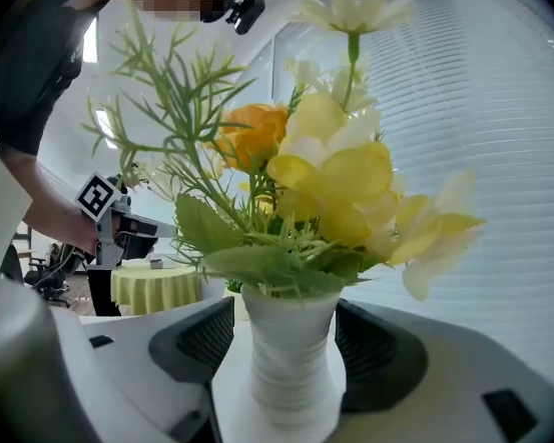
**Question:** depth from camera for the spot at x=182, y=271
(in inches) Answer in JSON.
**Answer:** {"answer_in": 41.7}

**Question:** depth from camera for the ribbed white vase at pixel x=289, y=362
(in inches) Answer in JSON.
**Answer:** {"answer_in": 3.2}

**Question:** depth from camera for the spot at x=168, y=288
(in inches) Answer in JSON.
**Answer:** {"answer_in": 33.5}

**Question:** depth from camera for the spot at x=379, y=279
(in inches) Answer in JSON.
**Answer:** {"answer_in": 10.1}

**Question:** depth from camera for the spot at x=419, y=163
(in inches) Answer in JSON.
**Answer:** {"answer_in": 8.0}

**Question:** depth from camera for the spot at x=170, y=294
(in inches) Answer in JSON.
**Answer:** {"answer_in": 33.6}

